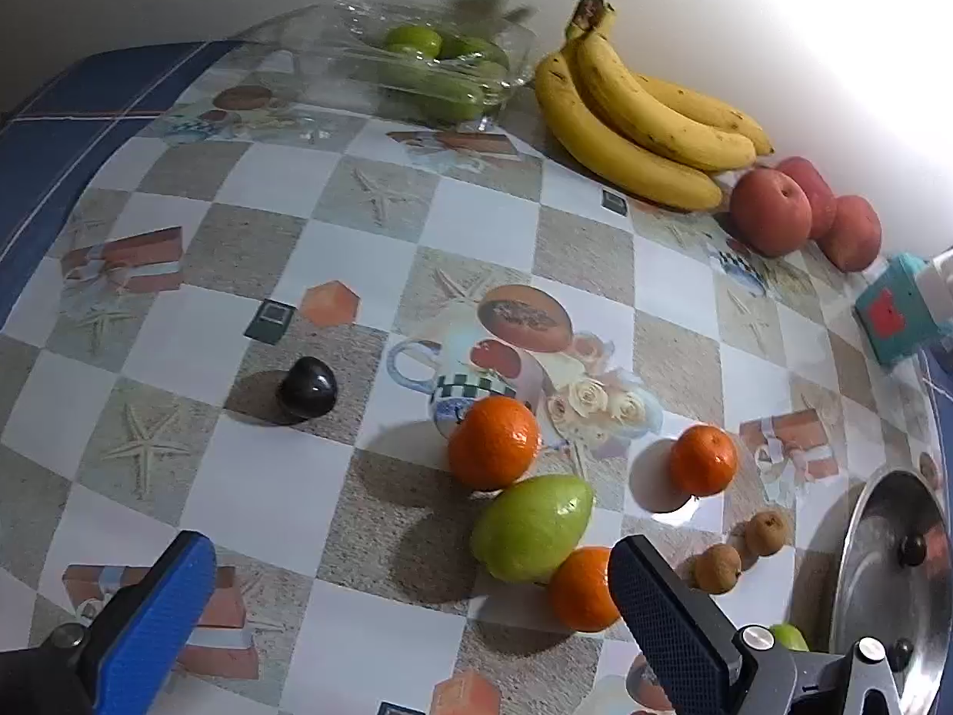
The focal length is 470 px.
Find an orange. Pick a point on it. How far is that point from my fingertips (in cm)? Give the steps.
Where the fingertips would meet: pixel (407, 519), depth ≈ 13.1 cm
Orange: pixel (491, 450), depth ≈ 18.0 cm
Forward = object depth − fingertip depth = 18.0 − 13.1 = 4.9 cm
Right of the fingertips ≈ 3.3 cm
Down from the fingertips ≈ -1.4 cm
Total distance = √(forward² + right² + down²) = √(4.9² + 3.3² + (-1.4)²) = 6.1 cm
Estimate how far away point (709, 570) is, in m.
0.18
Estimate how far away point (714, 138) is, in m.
0.25
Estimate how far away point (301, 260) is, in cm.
25.0
